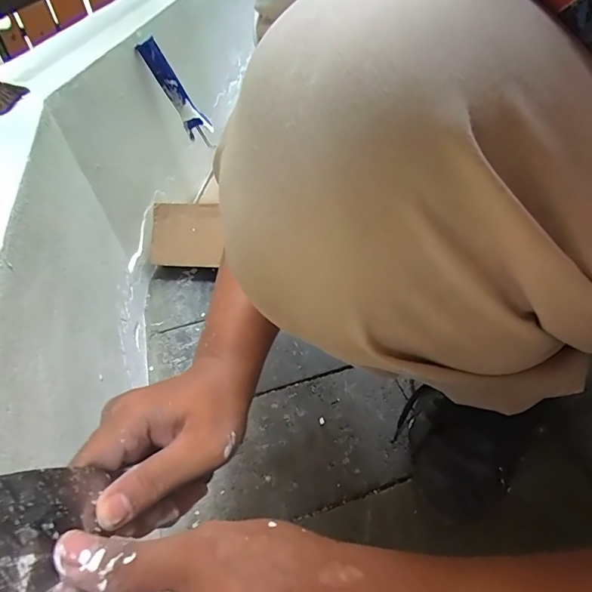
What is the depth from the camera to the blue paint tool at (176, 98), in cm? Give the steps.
Edges: (146, 40), (212, 147)
Real size parallel to the image plane: about 20.3 cm
Size in pixels = sqrt((212 - 146)^2 + (147 - 40)^2) = 126 px
Focal length: about 430 px
Distance from the camera = focal length * real size / size in pixels = 430 * 20.3 / 126 = 69.3 cm
